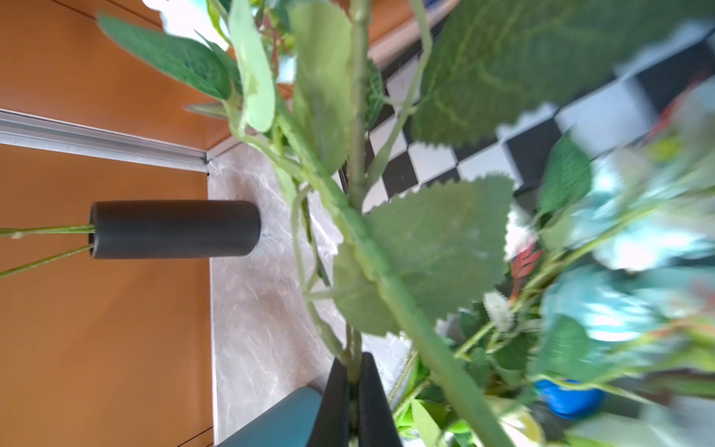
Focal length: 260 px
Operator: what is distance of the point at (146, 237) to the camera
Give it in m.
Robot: ~0.346 meters
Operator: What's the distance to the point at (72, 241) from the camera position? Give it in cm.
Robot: ~49.5 centimeters
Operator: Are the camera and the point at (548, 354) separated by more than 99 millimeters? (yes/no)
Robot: yes
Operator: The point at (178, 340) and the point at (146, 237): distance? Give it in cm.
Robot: ~38.7 centimeters
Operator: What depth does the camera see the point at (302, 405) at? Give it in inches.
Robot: ~13.5 inches
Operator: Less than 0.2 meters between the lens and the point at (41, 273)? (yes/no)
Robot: no
